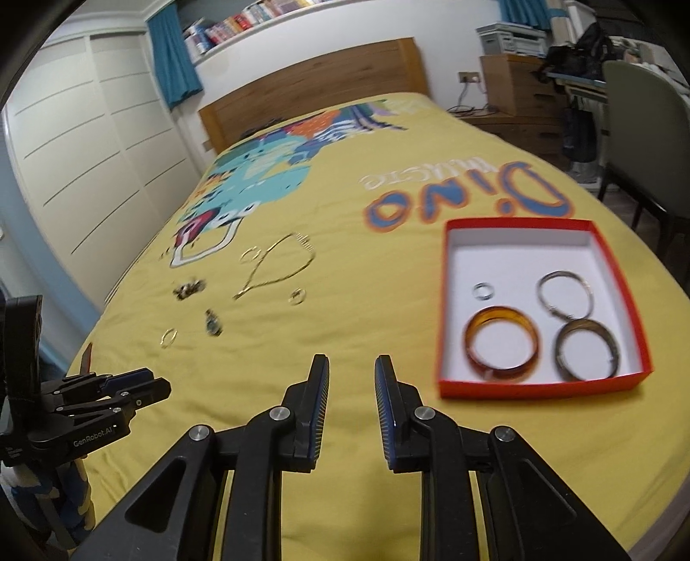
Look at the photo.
- Which sits further from the lens, the dark pendant at x=213, y=323 or the wooden headboard at x=315, y=82?
Options: the dark pendant | the wooden headboard
- the wooden headboard
- Which sits further from the lens, point x=280, y=349 or point x=277, y=266?
Options: point x=280, y=349 | point x=277, y=266
- point x=277, y=266
- Which sits further from the lens, point x=536, y=118 or point x=480, y=131?
Options: point x=480, y=131 | point x=536, y=118
- point x=536, y=118
- Which sits further from the lens, point x=275, y=313 or point x=187, y=162?
Options: point x=187, y=162 | point x=275, y=313
- point x=187, y=162
